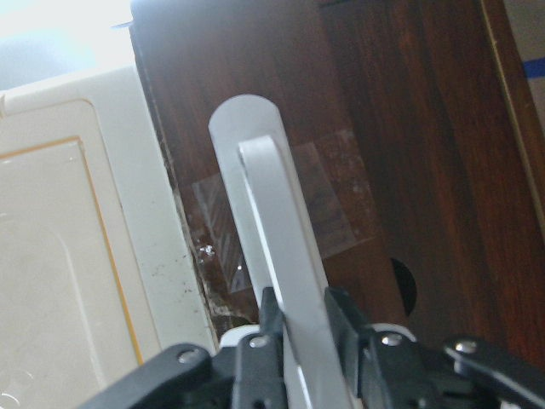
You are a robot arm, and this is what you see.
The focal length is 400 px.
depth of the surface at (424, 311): 21.8 centimetres
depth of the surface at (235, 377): 10.1 centimetres
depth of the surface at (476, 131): 22.3 centimetres
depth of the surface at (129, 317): 21.0 centimetres
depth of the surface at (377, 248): 18.2 centimetres
